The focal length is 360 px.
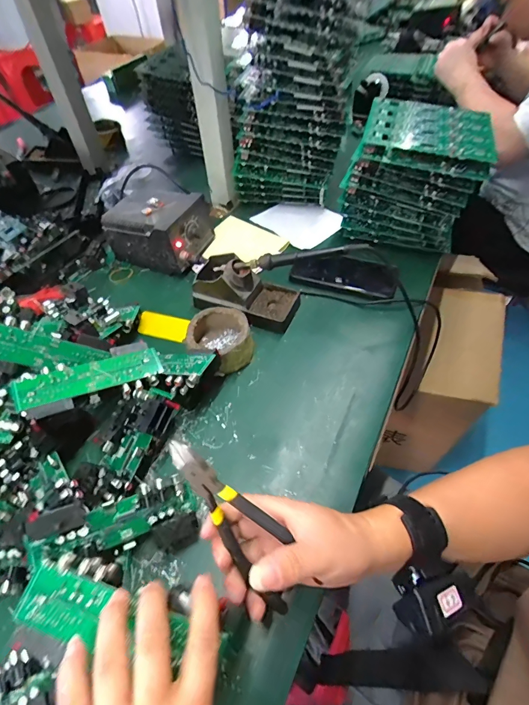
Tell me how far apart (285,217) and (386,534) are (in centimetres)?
61.8

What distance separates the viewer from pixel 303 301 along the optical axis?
550 mm

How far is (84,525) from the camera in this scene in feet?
1.041

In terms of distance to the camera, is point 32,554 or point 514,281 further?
point 514,281

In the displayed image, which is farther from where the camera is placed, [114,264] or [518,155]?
[518,155]

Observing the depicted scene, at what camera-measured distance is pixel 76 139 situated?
30.49 inches

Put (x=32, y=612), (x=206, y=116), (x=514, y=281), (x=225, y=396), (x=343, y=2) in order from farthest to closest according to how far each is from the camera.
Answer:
(x=514, y=281), (x=206, y=116), (x=343, y=2), (x=225, y=396), (x=32, y=612)

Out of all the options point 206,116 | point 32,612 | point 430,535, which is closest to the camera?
point 32,612

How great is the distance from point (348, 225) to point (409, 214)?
97mm

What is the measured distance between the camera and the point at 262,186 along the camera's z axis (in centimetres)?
67.8

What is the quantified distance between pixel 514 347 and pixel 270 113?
1.129 meters

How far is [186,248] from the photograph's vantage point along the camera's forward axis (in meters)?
0.593

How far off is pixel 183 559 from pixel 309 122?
64.2 cm

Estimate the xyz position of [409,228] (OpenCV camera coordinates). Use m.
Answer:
(0.230, -0.196, 0.571)

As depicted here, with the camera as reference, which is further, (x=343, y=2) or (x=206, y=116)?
(x=206, y=116)

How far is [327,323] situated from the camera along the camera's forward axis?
534mm

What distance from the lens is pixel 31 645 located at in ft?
0.806

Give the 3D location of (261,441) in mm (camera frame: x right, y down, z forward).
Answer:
(-3, 104, 421)

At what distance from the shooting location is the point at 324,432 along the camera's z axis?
42.3 centimetres

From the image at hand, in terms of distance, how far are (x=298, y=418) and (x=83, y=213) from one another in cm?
60.0

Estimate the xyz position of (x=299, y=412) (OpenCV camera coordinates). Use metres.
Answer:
(0.043, 0.074, 0.444)

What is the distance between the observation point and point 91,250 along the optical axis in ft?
2.020

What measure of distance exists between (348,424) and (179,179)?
774mm
